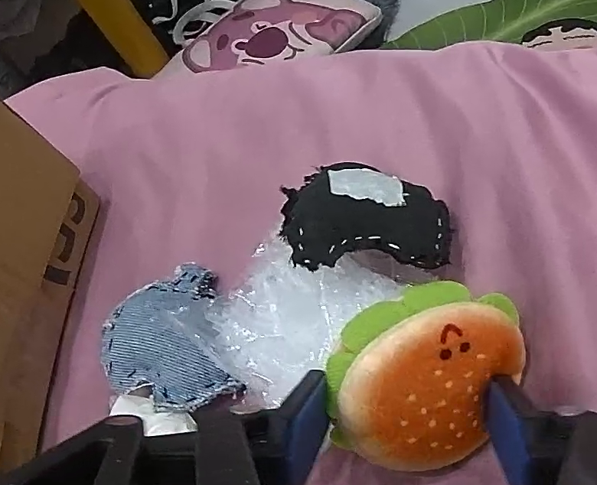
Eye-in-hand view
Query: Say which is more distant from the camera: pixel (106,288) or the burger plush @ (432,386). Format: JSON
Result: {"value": "pixel (106,288)"}
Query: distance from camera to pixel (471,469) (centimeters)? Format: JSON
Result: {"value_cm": 15.1}
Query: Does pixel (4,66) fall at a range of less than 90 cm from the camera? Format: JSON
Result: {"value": false}
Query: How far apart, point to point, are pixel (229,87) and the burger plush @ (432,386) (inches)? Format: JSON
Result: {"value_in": 8.3}
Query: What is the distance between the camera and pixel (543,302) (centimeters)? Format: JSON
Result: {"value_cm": 16.0}
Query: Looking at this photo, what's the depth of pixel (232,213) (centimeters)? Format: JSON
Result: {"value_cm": 24.6}
